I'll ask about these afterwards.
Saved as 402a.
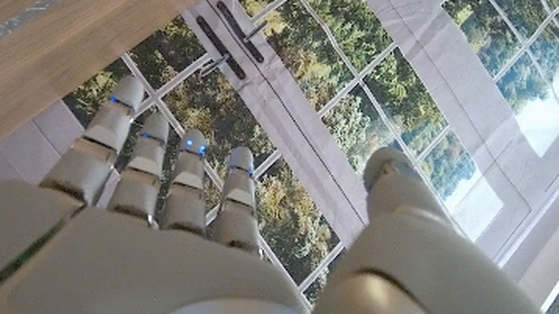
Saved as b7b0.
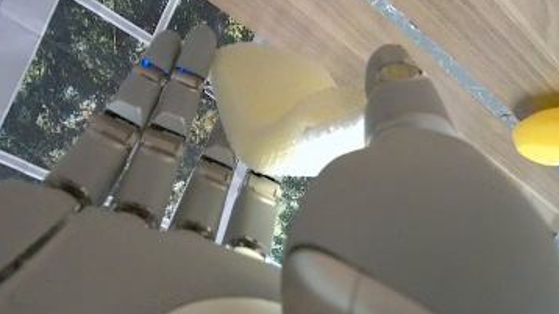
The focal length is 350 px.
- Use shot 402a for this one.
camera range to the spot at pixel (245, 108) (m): 0.597
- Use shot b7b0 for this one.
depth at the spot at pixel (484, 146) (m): 0.459
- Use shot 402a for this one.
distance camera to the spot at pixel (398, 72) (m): 0.728
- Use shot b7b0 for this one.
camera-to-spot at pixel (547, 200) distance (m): 0.570
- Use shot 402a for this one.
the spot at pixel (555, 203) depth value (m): 0.858
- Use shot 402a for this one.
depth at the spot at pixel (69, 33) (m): 0.343
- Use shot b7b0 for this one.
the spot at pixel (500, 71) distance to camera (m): 0.269
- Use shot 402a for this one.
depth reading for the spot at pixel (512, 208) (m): 0.809
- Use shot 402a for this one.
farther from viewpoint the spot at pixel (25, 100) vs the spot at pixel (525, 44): spot at pixel (525, 44)
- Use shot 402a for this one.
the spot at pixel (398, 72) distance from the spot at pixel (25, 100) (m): 0.651
